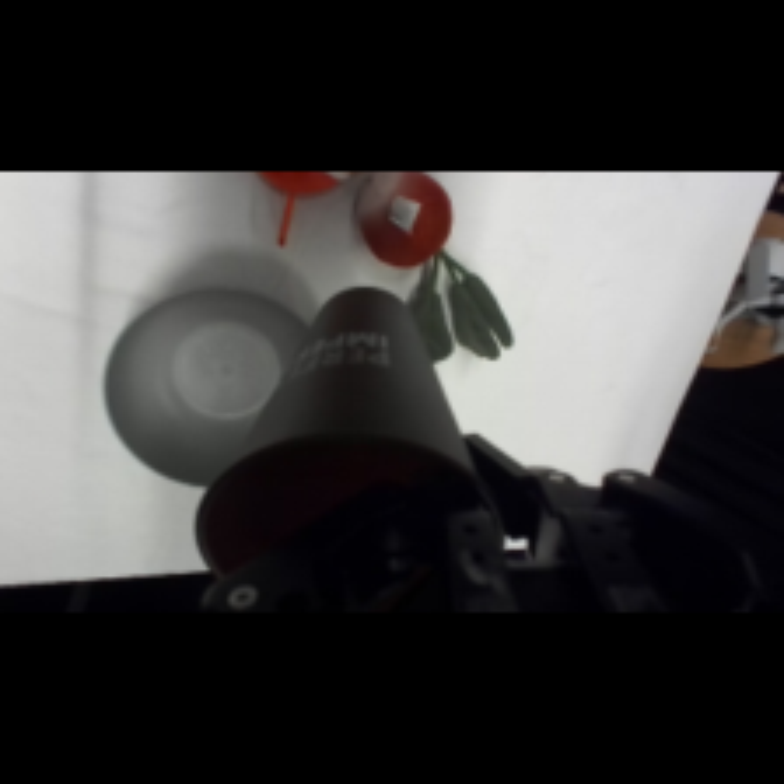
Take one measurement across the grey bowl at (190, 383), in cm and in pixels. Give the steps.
Real size ≈ 15.5 cm
Edges: (149, 463), (234, 294)
Apparent size = √((234 − 149)² + (463 − 294)²) = 189 px
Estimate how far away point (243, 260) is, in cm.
37.2
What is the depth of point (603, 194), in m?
0.455
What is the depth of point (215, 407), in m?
0.403
